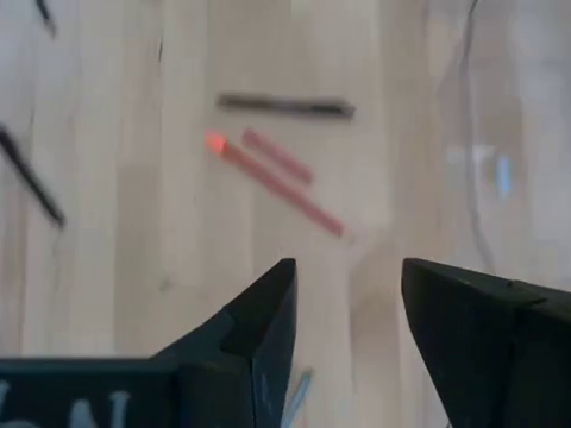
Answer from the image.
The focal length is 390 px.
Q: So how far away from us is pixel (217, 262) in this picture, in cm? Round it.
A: 39 centimeters, roughly.
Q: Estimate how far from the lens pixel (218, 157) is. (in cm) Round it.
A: Roughly 41 centimeters from the viewpoint.
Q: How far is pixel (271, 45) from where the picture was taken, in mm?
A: 416 millimeters.
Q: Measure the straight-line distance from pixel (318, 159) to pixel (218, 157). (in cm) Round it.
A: About 10 centimeters apart.
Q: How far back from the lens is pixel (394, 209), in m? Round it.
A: Depth: 0.39 meters.
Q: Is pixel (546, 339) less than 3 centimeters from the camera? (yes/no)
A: No.
